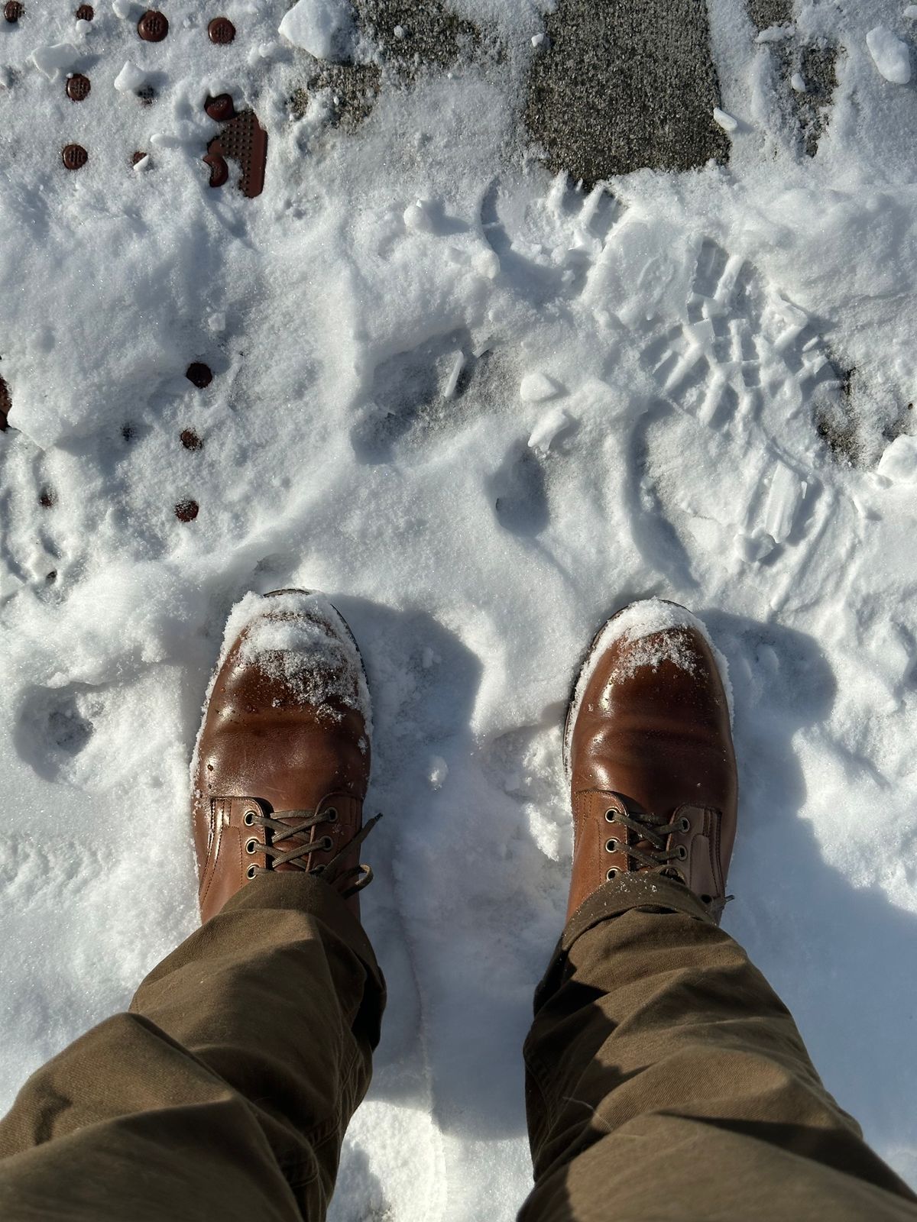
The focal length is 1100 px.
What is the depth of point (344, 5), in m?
0.704
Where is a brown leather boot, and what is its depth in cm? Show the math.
Location: (283, 749)
Edge pixels: (270, 871), (297, 590)
Apparent span = sqrt((297 - 270)^2 + (871 - 590)^2) = 282 px
Physical span ≈ 17.5 cm
Depth = focal length * physical span / apparent span = 1100 * 17.5 / 282 = 68.3 cm
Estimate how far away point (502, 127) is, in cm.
71.2
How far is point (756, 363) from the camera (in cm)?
71.4
